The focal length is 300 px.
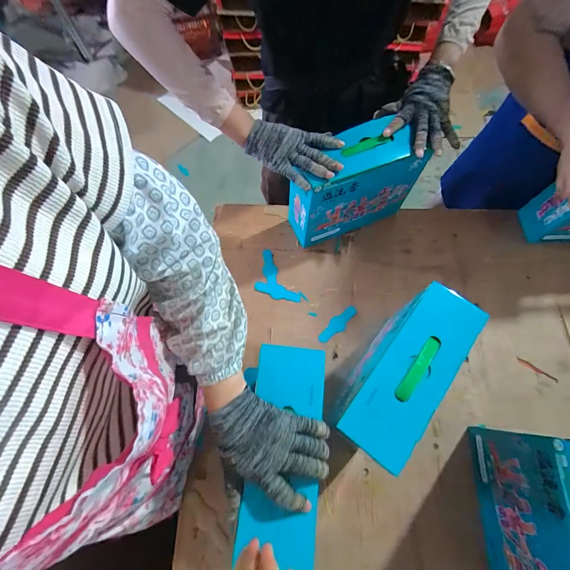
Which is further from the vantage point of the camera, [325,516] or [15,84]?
[325,516]

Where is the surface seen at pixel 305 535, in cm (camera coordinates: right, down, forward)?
(2.4, 29.1, 35.2)

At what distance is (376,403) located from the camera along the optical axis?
1.324ft

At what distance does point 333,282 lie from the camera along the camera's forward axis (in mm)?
709

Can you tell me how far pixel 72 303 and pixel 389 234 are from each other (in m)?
0.71

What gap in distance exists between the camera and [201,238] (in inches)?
12.67

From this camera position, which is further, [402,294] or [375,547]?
[402,294]

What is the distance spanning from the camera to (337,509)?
0.56m

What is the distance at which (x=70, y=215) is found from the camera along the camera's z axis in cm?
19.5

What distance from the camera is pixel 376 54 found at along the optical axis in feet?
2.25

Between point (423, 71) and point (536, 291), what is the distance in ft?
1.81

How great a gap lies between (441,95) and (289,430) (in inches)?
25.29

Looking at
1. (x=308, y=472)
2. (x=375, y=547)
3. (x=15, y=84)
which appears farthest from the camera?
(x=375, y=547)

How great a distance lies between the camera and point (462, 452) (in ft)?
1.92

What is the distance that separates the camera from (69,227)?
0.20m

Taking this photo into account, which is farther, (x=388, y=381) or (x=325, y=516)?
(x=325, y=516)

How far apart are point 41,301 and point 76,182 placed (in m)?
0.09

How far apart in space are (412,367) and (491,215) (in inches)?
22.82

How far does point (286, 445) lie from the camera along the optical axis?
36.1 cm

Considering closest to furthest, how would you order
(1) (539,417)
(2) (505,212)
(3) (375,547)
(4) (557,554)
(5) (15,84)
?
(5) (15,84) → (4) (557,554) → (3) (375,547) → (1) (539,417) → (2) (505,212)

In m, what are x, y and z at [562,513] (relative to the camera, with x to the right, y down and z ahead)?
(0.359, 0.296, 0.392)

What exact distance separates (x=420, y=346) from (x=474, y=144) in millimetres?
803

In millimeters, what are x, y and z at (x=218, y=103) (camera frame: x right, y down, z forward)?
(-108, -296, 493)
